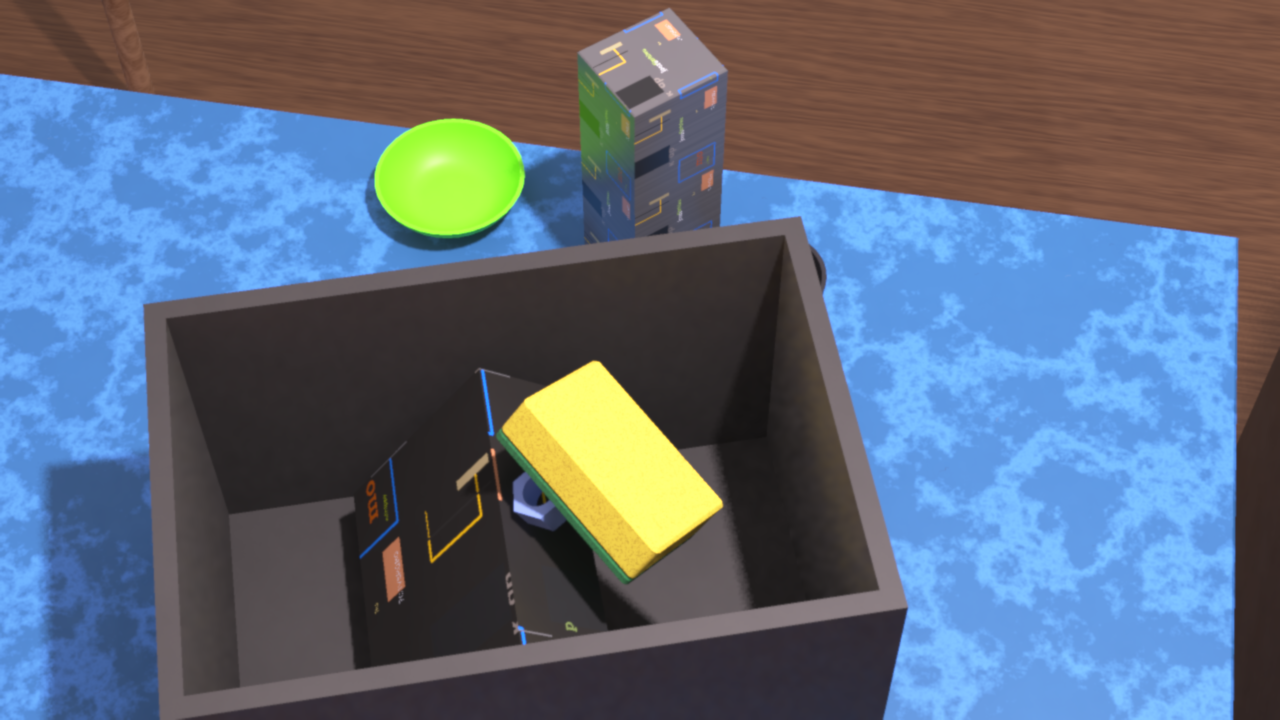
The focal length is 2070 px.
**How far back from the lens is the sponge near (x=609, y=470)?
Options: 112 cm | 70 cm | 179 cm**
112 cm

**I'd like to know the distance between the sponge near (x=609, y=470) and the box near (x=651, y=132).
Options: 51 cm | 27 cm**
27 cm

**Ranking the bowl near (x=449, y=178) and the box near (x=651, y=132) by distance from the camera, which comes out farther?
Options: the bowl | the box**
the bowl

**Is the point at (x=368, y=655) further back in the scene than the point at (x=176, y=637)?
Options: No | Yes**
Yes

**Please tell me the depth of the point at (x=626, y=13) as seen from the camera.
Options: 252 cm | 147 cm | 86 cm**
252 cm

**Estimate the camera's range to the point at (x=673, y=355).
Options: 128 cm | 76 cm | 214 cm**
128 cm

